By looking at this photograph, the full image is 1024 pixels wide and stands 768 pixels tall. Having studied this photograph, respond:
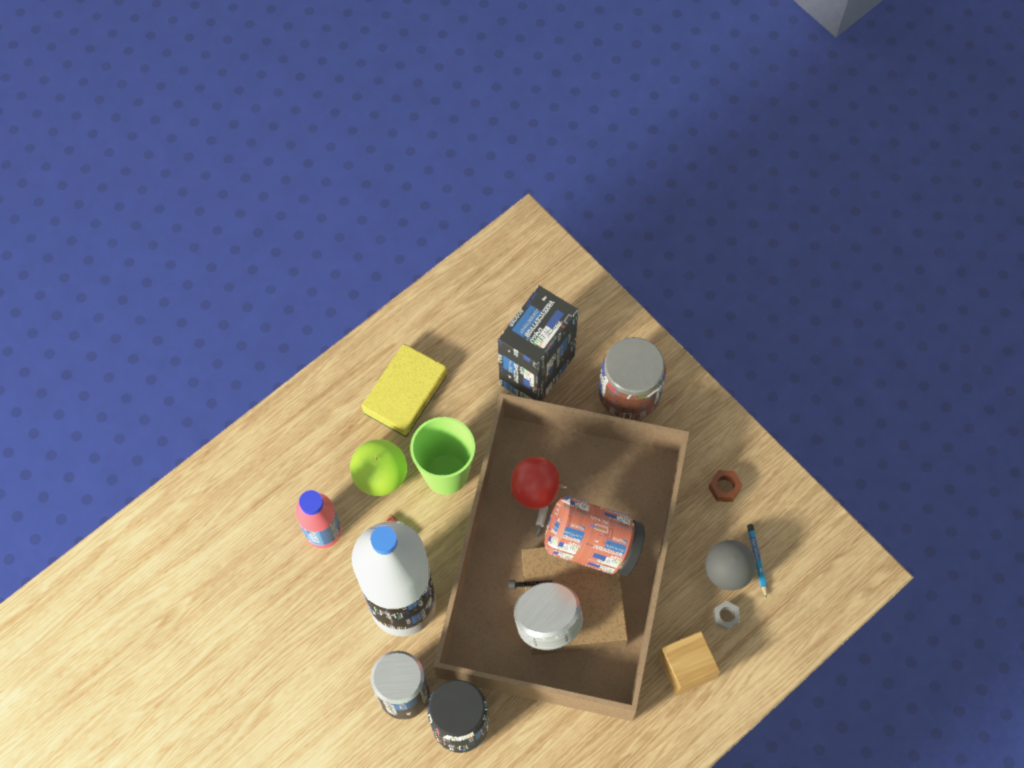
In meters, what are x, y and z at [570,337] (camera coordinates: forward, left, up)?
(2.056, -0.079, 0.063)

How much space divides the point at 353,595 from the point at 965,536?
4.347 ft

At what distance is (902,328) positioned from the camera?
2981 mm

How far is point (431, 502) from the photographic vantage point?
207.1cm

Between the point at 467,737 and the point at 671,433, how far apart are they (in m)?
0.489

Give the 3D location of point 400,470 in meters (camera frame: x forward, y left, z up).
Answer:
(2.032, 0.150, -0.116)

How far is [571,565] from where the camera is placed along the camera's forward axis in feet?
6.532

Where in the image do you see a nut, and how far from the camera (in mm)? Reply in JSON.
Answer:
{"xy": [726, 607], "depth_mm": 2001}

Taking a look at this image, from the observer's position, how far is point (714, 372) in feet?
9.677

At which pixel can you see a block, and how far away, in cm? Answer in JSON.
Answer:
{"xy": [688, 663], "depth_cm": 193.0}

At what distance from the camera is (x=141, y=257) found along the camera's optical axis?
3052mm

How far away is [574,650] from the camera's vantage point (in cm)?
198.5

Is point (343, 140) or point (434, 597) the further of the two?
point (343, 140)

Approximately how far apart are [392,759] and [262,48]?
71.04 inches

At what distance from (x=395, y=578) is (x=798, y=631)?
0.572m

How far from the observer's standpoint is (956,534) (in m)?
2.824

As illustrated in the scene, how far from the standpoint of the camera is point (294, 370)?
2.958m

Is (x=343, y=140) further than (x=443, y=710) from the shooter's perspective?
Yes

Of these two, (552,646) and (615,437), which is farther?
(615,437)
